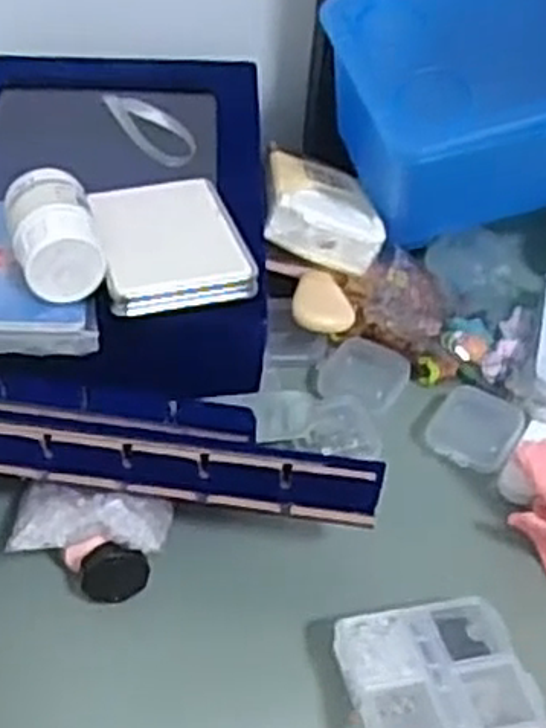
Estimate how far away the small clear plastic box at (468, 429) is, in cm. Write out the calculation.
Edges: (435, 408), (514, 448)
Real size ≈ 3.8 cm
Apparent size = sqrt((514 - 435)^2 + (448 - 408)^2) = 89 px
Focal length ≈ 1010 px
Depth = focal length * real size / apparent size = 1010 * 3.8 / 89 = 43.1 cm
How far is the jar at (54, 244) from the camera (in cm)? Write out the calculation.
Edges: (32, 169), (73, 303)
Real size ≈ 5.4 cm
Apparent size = sqrt((73 - 32)^2 + (303 - 169)^2) = 140 px
Depth = focal length * real size / apparent size = 1010 * 5.4 / 140 = 39.0 cm
